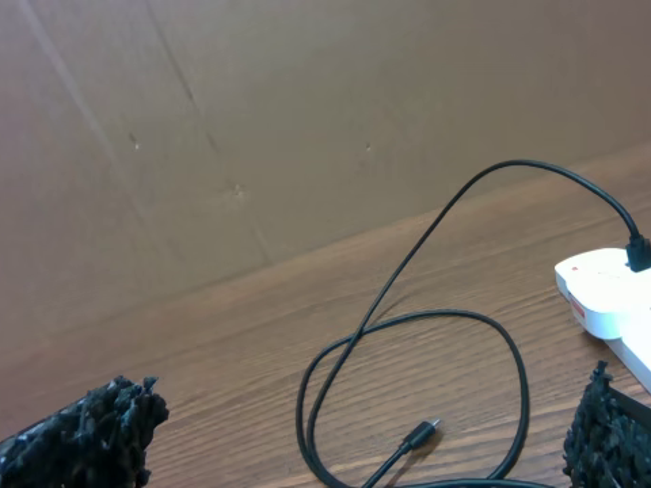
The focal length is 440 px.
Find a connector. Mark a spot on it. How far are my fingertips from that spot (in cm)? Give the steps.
Where the fingertips would meet: pixel (365, 403), depth ≈ 9.5 cm
Connector: pixel (639, 251), depth ≈ 28.7 cm
Ahead = object depth - fingertip depth = 28.7 - 9.5 = 19.2 cm
Right of the fingertips ≈ 18.0 cm
Down from the fingertips ≈ -2.8 cm
Straight-line distance = √(ahead² + right² + down²) = √(19.2² + 18.0² + (-2.8)²) = 26.5 cm
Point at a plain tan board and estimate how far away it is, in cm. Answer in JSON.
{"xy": [368, 96], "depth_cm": 56.9}
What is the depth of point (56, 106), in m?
0.565
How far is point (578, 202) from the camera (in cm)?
50.7
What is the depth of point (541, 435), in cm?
27.4
